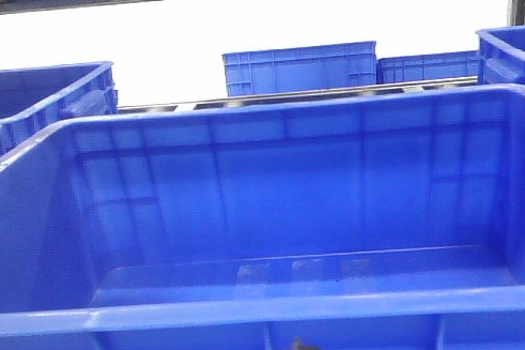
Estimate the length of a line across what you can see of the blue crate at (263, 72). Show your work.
Real size: about 39.5 cm
Edges: (226, 75), (375, 62)
Size in the image = sqrt((375 - 226)^2 + (75 - 62)^2) = 150 px
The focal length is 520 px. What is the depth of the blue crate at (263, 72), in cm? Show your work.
Depth = focal length * real size / size in the image = 520 * 39.5 / 150 = 136.9 cm
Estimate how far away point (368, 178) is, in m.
0.494
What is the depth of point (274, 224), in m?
0.520
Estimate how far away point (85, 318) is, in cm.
19.5
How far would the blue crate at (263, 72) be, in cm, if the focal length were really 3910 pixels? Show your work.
Depth = focal length * real size / size in the image = 3910 * 39.5 / 150 = 1029.6 cm
